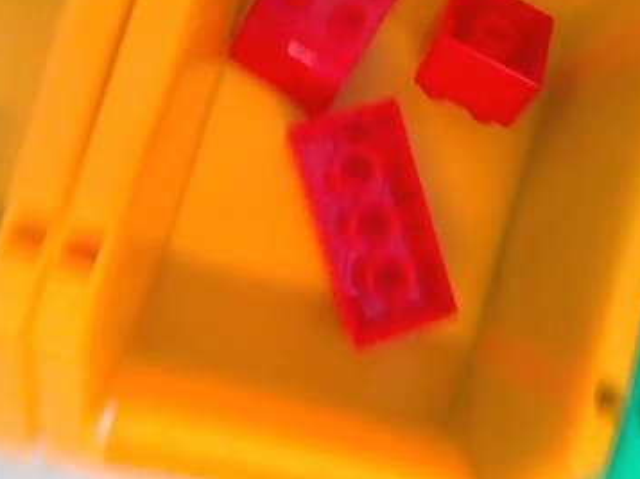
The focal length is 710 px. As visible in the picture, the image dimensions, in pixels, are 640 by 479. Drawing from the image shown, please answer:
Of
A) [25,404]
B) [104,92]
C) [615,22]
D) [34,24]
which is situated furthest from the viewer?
[34,24]

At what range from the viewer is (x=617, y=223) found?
15.4 centimetres

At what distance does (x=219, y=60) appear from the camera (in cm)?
19.5

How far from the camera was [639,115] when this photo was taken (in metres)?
0.158

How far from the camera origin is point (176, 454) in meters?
0.173

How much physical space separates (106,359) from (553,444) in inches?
4.09

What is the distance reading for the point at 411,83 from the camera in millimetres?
218

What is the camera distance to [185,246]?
212mm

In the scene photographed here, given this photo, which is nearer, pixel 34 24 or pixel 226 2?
pixel 226 2

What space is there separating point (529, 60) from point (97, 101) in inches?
4.71

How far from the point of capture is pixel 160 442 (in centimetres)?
17.2

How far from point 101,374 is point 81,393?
1.6cm

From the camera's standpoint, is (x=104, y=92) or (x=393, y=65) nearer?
(x=104, y=92)

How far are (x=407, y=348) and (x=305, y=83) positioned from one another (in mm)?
86

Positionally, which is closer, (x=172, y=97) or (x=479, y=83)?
(x=172, y=97)

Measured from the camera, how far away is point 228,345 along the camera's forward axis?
21.3cm

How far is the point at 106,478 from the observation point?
0.703ft

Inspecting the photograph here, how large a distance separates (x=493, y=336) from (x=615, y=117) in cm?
7.2

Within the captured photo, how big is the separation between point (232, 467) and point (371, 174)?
8.4cm

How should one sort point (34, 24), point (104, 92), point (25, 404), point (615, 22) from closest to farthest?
point (104, 92), point (25, 404), point (615, 22), point (34, 24)

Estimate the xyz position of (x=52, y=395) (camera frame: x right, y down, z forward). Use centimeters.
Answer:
(-5.5, 3.3, 15.3)

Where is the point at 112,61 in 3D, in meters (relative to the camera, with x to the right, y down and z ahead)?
(-0.038, -0.033, 0.138)

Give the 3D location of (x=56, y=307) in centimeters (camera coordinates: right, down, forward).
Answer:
(-4.8, 1.3, 13.6)
